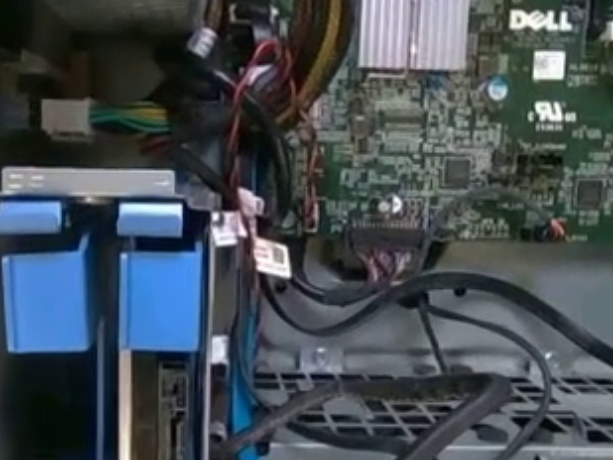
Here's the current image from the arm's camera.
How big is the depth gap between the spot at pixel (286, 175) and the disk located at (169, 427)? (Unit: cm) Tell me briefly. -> The spot at pixel (286, 175) sits 5.8 centimetres further back.
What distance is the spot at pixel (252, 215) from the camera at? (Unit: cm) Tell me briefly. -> That's 29.1 centimetres.
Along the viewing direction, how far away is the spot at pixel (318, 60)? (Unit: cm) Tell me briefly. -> It's 27.4 centimetres away.
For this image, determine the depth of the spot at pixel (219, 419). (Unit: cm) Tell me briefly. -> It's 24.9 centimetres away.
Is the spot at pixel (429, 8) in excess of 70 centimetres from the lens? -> no
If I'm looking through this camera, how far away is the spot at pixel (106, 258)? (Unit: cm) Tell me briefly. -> Maybe 20.9 centimetres.
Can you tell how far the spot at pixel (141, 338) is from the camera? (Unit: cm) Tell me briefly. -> I'd say 20.1 centimetres.
